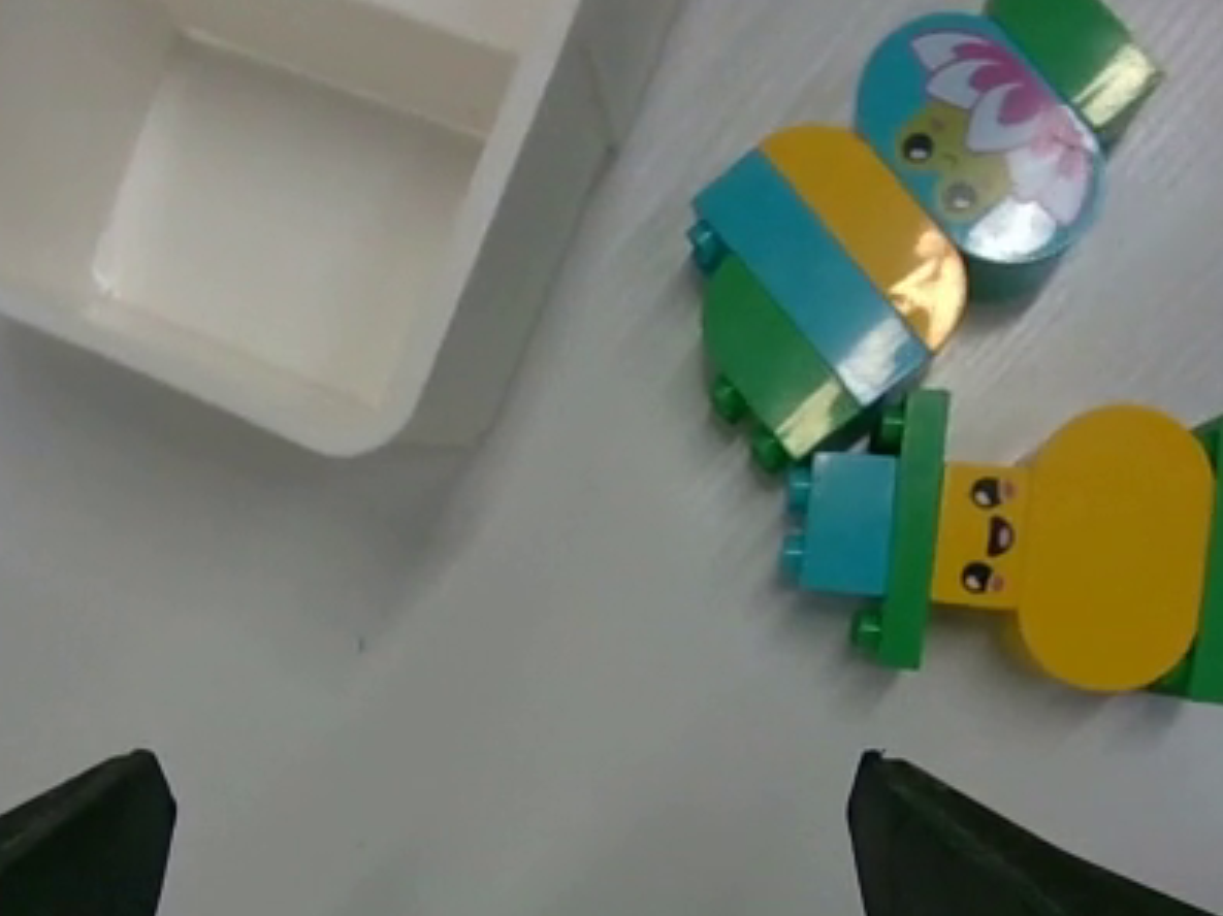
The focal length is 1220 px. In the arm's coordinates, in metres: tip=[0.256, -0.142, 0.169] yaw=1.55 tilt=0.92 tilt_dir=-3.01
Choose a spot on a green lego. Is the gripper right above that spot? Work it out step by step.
Green lego: pixel (1048, 7)
Spot straight below the gripper: (653, 726)
Error right in the image ≈ 0.093 m
Error up in the image ≈ 0.160 m
Image right, in the arm's axes = (cos(yaw), sin(yaw)) = (cos(1.55), sin(1.55)) = (0.021, 1.000)
Image up, in the arm's axes = (-sin(yaw), cos(yaw)) = (-1.000, 0.021)
Move = error right · image right + error up · image up = 0.093 · (0.021, 1.000) + 0.160 · (-1.000, 0.021) = (-0.158, 0.096) m
Goal = tip + move = (0.256, -0.142) + (-0.158, 0.096) = (0.098, -0.046) m
Length of the move = √((-0.158)² + 0.096²) = 0.185 m
Lined up (within 0.02 m)? 0.185 ≥ 0.02, so no
